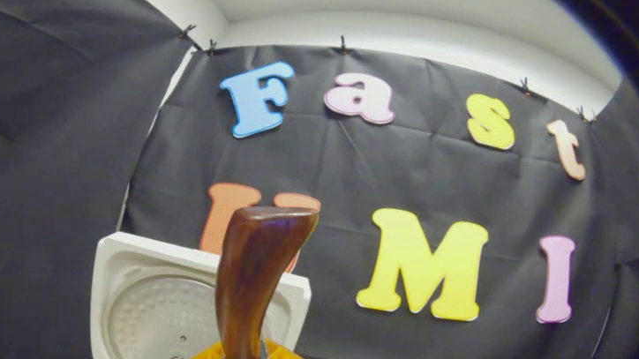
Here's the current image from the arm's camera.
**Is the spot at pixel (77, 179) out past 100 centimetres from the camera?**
No.

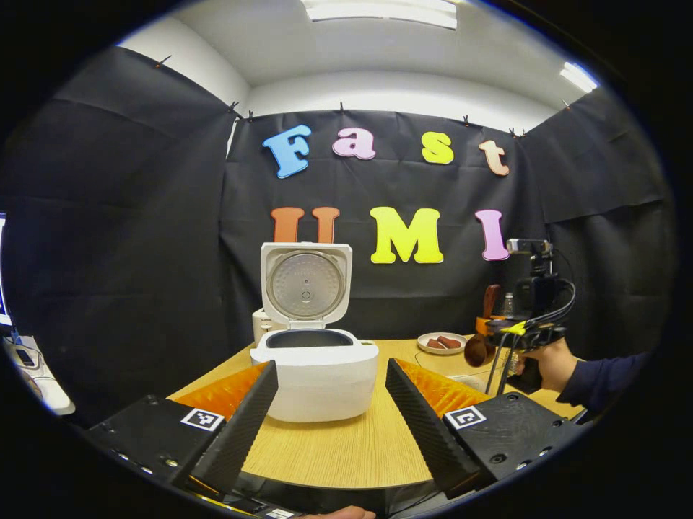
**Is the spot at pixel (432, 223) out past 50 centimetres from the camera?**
Yes.

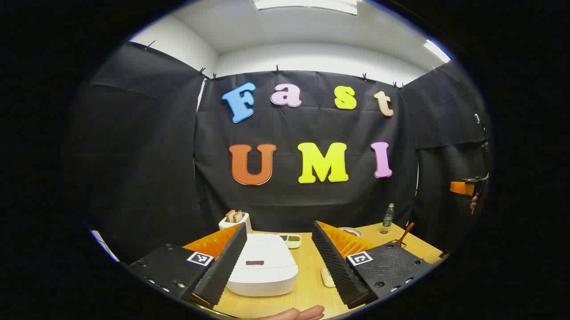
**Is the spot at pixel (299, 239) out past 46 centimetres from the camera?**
Yes.

